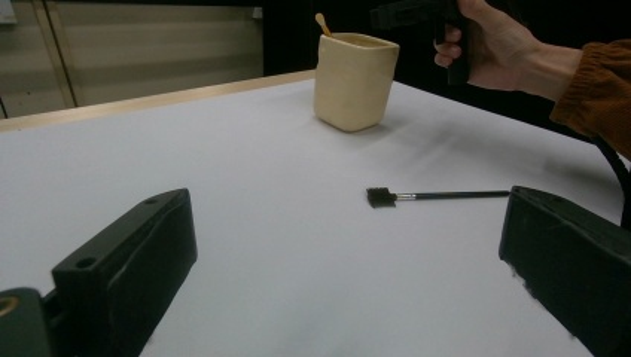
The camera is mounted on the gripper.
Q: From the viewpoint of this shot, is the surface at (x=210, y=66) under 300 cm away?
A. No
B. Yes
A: B. Yes
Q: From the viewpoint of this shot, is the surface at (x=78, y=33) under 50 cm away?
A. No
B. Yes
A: A. No
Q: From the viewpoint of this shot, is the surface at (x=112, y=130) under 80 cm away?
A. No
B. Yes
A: B. Yes
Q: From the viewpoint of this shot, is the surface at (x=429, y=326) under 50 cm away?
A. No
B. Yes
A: B. Yes
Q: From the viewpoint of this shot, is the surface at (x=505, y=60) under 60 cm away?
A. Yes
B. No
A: A. Yes
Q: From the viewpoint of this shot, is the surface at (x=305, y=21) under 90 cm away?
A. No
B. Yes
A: A. No
